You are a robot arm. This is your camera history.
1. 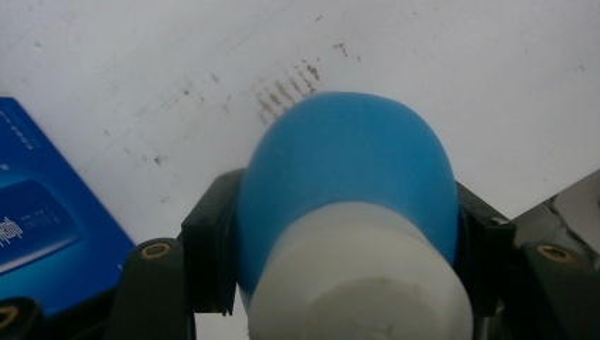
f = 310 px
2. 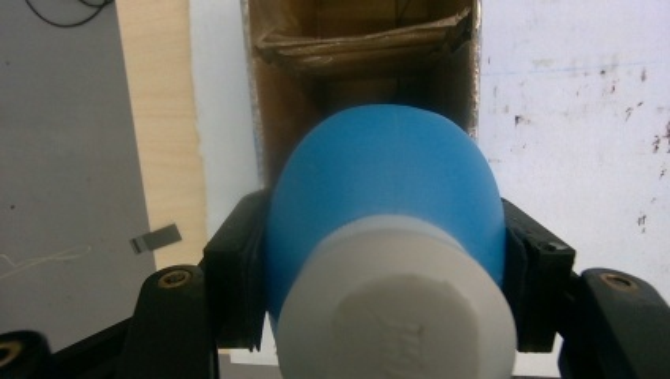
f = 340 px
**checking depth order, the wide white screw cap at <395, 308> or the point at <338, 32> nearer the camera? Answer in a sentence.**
That would be the wide white screw cap at <395, 308>.

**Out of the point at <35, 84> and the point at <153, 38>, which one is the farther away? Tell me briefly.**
Farther: the point at <35, 84>

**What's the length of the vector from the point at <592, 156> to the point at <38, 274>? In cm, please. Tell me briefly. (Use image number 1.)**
About 50.0 centimetres apart.

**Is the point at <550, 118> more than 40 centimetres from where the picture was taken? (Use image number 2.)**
Nope.

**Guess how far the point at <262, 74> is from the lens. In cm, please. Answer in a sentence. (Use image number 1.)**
It's roughly 29.2 centimetres from the lens.

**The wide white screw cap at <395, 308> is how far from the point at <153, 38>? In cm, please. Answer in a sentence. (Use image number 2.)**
That's roughly 37.8 centimetres.

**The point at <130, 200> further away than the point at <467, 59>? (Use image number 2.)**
Yep.

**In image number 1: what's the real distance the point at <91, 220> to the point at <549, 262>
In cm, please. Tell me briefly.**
Roughly 34.7 centimetres.

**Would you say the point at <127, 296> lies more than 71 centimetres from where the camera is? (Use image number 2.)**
Yep.

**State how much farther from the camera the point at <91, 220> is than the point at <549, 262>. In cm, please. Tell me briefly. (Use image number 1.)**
Around 23.1 centimetres, I think.

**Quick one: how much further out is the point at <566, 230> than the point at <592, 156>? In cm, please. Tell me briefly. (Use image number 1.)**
Roughly 17.2 centimetres farther from the camera.

